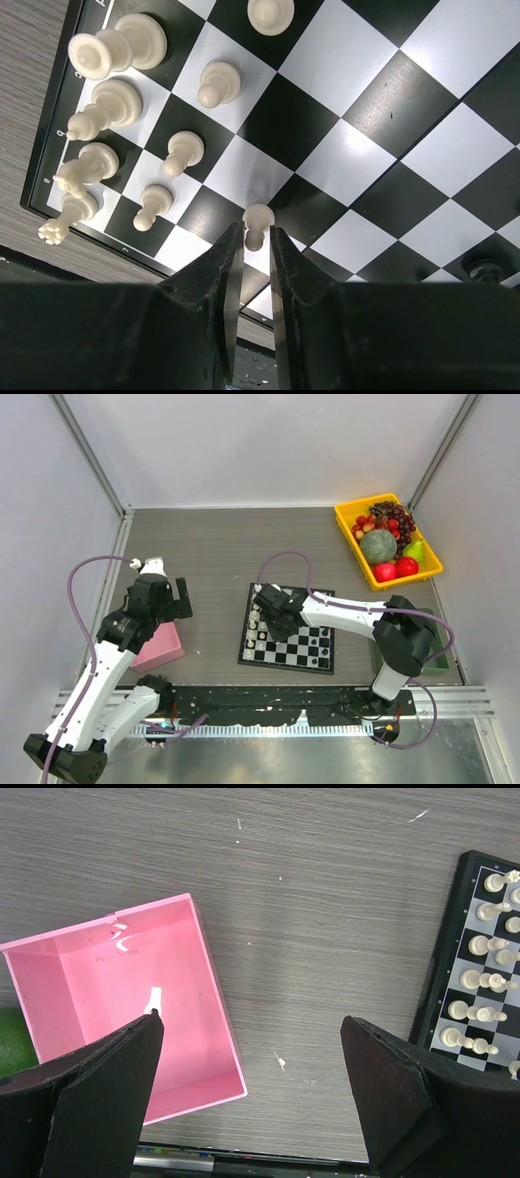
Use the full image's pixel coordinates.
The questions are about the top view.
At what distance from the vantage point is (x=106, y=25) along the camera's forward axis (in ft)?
0.390

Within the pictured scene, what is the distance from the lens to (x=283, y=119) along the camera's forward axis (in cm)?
13.2

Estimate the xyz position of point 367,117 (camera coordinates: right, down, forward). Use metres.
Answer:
(0.043, -0.031, 0.128)

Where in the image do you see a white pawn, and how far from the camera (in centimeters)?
[258, 218], 15.2 centimeters

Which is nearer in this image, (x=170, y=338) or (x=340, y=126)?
(x=170, y=338)

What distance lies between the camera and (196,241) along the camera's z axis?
6.86 inches

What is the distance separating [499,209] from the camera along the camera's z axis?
144 millimetres

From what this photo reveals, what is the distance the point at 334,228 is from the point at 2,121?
0.180m

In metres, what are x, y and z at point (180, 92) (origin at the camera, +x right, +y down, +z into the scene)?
(-0.033, -0.042, 0.130)

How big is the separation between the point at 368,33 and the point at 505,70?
51mm

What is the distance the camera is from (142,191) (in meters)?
0.160

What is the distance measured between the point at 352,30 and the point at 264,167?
0.211ft

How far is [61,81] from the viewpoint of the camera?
13.2 cm

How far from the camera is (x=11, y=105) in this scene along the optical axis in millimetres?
159

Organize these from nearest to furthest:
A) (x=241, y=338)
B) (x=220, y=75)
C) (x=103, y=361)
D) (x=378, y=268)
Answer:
(x=103, y=361) < (x=220, y=75) < (x=378, y=268) < (x=241, y=338)

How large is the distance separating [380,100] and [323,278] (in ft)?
0.252

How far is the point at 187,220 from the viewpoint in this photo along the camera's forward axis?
0.547 ft

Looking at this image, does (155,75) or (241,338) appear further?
(241,338)

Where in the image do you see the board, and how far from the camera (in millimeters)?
(382, 89), 121 millimeters
